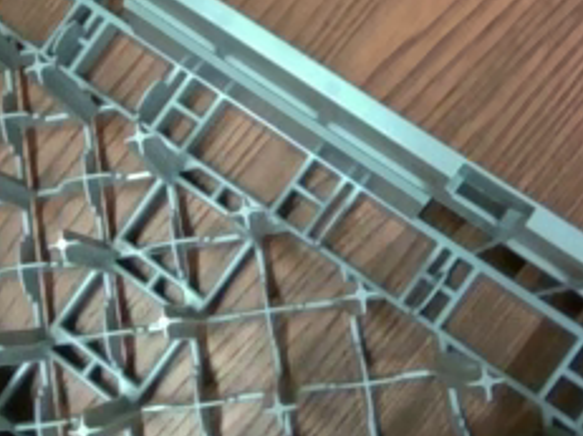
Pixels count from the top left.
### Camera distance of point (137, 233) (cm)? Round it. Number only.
40

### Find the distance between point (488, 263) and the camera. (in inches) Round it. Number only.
16

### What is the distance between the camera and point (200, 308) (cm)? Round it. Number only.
39

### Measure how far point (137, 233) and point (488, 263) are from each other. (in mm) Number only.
164

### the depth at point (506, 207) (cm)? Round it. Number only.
32

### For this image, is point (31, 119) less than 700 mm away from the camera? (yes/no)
yes

